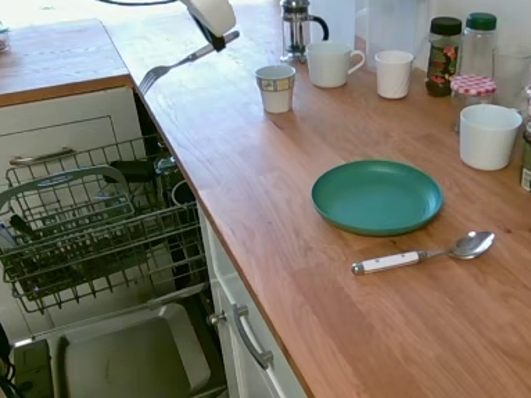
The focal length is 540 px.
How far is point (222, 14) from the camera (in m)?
0.755
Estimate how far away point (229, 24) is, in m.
0.772
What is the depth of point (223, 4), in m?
0.747
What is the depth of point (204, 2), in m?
0.729
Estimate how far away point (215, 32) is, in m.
0.767
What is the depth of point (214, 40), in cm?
88.2
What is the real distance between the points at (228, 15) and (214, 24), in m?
0.023
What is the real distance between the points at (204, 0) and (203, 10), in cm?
1.3
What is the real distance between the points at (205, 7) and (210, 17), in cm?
1.5
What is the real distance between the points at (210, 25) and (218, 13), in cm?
2.1
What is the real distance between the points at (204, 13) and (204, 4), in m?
0.011
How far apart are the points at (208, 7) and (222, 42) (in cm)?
16.3
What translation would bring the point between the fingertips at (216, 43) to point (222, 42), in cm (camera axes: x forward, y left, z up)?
-1.0, -1.2, -0.1
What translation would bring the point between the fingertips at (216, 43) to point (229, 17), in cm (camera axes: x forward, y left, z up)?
-14.4, -5.2, -0.4
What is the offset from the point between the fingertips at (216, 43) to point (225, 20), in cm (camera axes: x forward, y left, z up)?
-14.6, -4.6, -0.8
